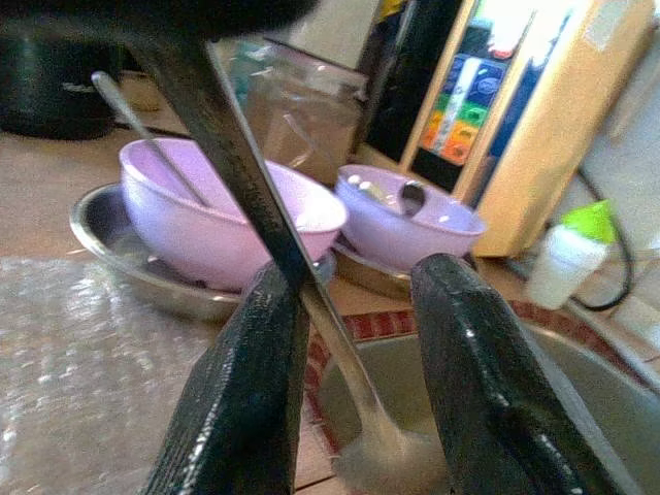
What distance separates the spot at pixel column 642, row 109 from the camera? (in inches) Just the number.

17.2

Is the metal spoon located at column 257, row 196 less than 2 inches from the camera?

no

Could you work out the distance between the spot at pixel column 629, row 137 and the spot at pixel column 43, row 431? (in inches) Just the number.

21.7

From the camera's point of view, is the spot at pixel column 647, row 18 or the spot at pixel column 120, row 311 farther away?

spot at pixel column 647, row 18

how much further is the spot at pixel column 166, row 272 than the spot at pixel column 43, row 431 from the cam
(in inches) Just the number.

3.2

